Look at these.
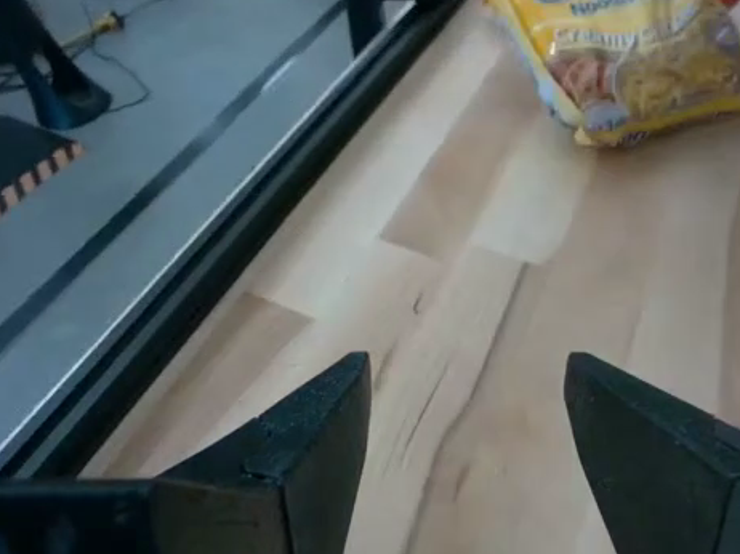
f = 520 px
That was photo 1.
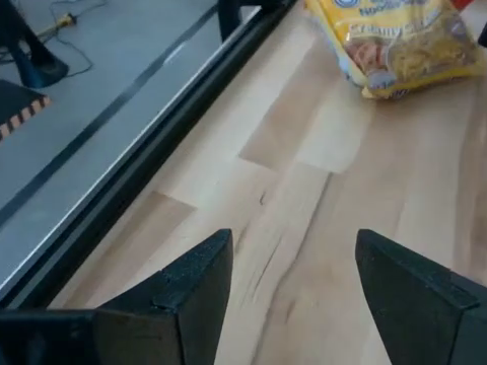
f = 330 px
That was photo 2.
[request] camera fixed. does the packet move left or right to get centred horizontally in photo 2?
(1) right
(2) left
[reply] 2
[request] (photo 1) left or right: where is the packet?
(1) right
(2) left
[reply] 1
